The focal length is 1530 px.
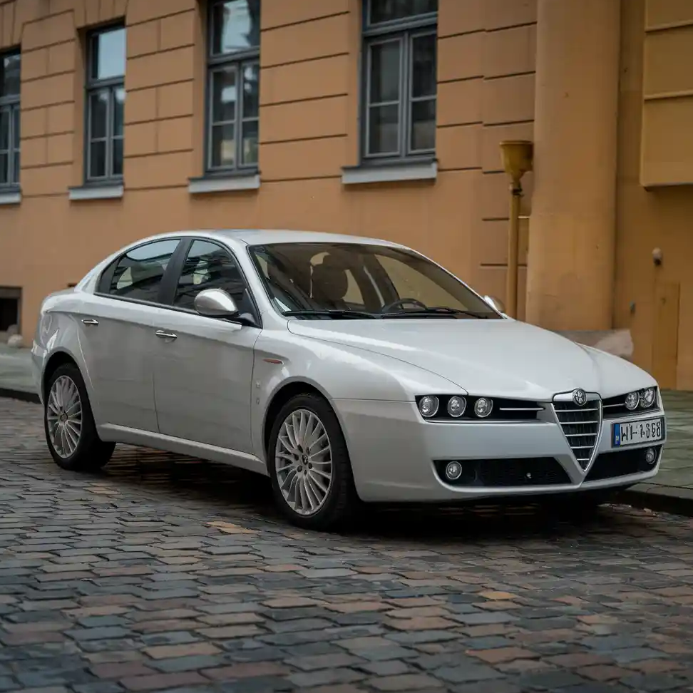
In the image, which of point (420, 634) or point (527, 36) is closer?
point (420, 634)

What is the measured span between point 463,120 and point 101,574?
9.95 meters

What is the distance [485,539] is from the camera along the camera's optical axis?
7156mm

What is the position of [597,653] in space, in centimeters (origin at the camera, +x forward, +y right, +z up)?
(492, 81, -99)

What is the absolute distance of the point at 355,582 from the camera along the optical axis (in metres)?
5.98

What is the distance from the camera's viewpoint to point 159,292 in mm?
8662

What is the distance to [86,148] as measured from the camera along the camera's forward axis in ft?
71.5

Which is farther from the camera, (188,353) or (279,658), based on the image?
(188,353)

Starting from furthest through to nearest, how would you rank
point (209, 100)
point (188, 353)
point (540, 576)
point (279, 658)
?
point (209, 100) → point (188, 353) → point (540, 576) → point (279, 658)

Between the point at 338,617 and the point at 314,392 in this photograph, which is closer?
the point at 338,617

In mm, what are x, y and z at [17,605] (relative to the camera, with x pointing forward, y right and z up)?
(5467, -1181, -930)

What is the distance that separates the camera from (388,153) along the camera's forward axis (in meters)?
16.4

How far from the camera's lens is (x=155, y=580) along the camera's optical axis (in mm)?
5957

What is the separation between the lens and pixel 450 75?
606 inches

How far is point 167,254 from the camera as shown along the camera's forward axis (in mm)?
8803

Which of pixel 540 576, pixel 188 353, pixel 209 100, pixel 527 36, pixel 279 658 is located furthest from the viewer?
pixel 209 100

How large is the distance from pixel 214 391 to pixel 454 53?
8264 mm

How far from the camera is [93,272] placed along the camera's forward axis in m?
9.54

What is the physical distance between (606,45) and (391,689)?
404 inches

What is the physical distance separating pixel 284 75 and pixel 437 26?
8.37 feet

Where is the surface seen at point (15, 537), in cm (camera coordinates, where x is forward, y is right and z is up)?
(691, -150, -86)

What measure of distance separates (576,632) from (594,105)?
925 cm

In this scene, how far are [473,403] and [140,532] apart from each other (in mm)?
1681
